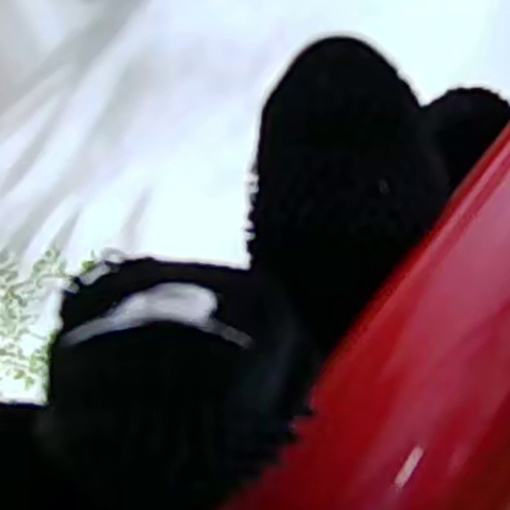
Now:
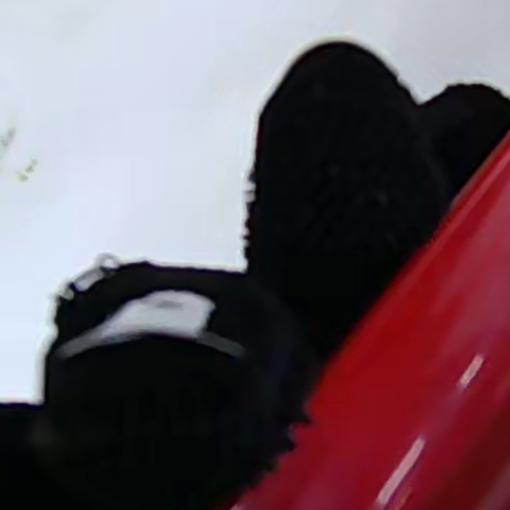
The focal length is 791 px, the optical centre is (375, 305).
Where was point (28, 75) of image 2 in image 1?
[183, 223]
